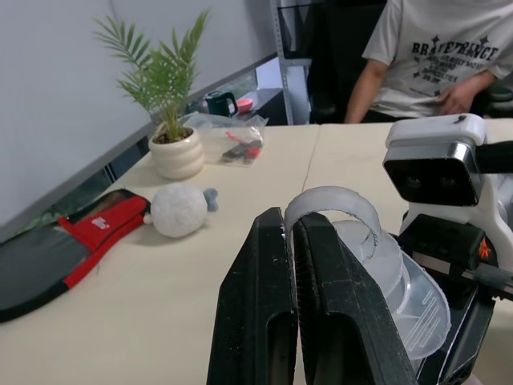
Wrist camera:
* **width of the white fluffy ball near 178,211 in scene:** 7.5 centimetres.
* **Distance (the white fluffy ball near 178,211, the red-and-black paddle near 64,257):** 16.7 centimetres.
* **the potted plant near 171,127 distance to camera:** 57.3 centimetres.
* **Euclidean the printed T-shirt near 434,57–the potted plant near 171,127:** 88.8 centimetres.
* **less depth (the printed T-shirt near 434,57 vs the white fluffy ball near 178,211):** The white fluffy ball.
